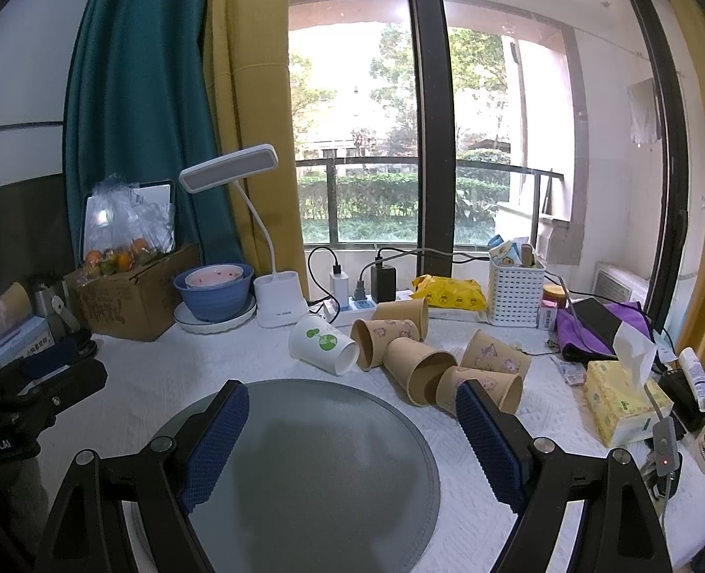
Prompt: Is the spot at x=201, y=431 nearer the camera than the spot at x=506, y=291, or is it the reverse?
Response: The spot at x=201, y=431 is closer.

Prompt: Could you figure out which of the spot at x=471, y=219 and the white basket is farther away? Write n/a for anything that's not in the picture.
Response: The farther one is the spot at x=471, y=219.

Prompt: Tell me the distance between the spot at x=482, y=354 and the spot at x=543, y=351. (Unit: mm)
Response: About 172 millimetres, straight-line.

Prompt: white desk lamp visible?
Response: yes

